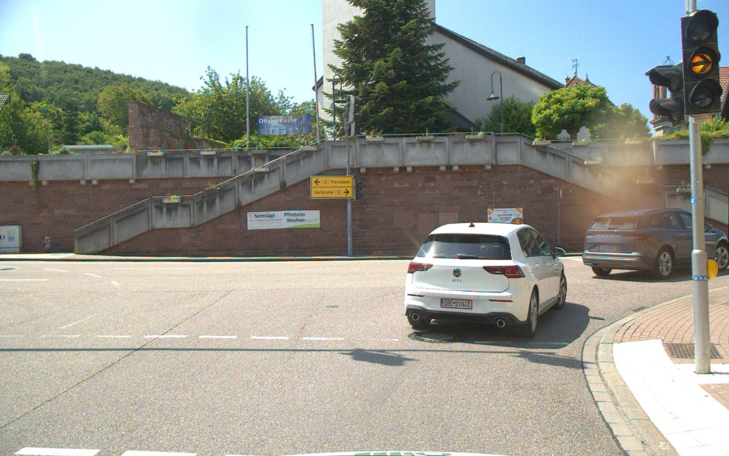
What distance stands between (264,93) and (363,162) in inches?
967

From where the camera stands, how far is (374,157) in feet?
94.9

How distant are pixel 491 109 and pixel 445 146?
15977mm

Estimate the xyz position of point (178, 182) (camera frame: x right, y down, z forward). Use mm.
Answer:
(-10082, -2080, 32186)

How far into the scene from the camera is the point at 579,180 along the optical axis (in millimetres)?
29494

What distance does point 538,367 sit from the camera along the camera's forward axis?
6.48 meters

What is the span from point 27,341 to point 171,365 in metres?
2.69

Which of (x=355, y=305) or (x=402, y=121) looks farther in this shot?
(x=402, y=121)

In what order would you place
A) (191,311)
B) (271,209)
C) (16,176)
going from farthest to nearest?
1. (16,176)
2. (271,209)
3. (191,311)

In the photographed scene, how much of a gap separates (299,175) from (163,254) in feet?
24.6

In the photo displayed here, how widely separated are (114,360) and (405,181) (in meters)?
23.6

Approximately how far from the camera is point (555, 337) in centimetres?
809

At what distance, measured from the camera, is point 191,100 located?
51.1 metres

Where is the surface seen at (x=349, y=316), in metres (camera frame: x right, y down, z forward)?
(-0.32, 1.37, 9.61)

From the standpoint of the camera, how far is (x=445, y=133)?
113ft

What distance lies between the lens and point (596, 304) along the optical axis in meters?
10.8

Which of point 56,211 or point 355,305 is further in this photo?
point 56,211

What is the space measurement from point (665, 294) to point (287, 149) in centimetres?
2331

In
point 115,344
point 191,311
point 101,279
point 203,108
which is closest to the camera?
point 115,344

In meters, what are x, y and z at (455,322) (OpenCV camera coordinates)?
(1.08, 1.18, 7.78)

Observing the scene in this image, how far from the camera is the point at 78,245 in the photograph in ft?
96.1

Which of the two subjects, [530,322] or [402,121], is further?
[402,121]

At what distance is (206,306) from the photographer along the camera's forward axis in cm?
1086
